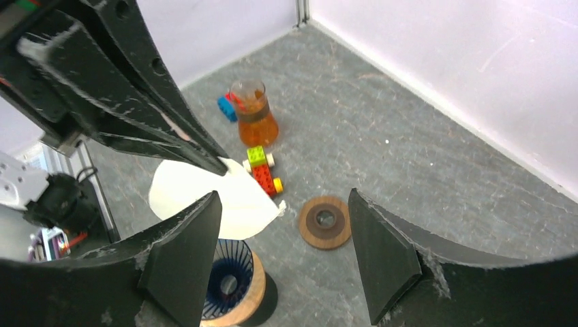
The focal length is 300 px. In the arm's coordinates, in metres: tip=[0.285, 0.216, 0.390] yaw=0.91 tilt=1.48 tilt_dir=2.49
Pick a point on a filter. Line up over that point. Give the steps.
Filter: pixel (232, 272)
Going straight down, the gripper lands at: (310, 309)
Offset right in the picture ~ -0.096 m
Offset up in the picture ~ 0.027 m
Picture right, in the arm's axes = (cos(yaw), sin(yaw)) = (cos(0.91), sin(0.91)) = (0.614, 0.790)
Picture up, in the arm's axes = (-sin(yaw), cos(yaw)) = (-0.790, 0.614)
Move = offset right * picture right + offset up * picture up = -0.096 * (0.614, 0.790) + 0.027 * (-0.790, 0.614) = (-0.080, -0.059) m
New position = tip + move = (0.285, 0.216) + (-0.080, -0.059) = (0.205, 0.157) m
Distance to move = sqrt((-0.080)**2 + (-0.059)**2) = 0.099 m
Lined up to begin with (within 0.02 m)? 0.099 >= 0.02, so no
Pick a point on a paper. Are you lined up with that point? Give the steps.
Paper: pixel (183, 182)
Going straight down, the gripper lands at: (310, 309)
Offset right in the picture ~ -0.077 m
Offset up in the picture ~ 0.037 m
Picture right, in the arm's axes = (cos(yaw), sin(yaw)) = (cos(0.91), sin(0.91)) = (0.614, 0.790)
Picture up, in the arm's axes = (-sin(yaw), cos(yaw)) = (-0.790, 0.614)
Move = offset right * picture right + offset up * picture up = -0.077 * (0.614, 0.790) + 0.037 * (-0.790, 0.614) = (-0.077, -0.038) m
New position = tip + move = (0.285, 0.216) + (-0.077, -0.038) = (0.208, 0.178) m
Distance to move = sqrt((-0.077)**2 + (-0.038)**2) = 0.086 m
Lined up (within 0.02 m)? 0.086 >= 0.02, so no
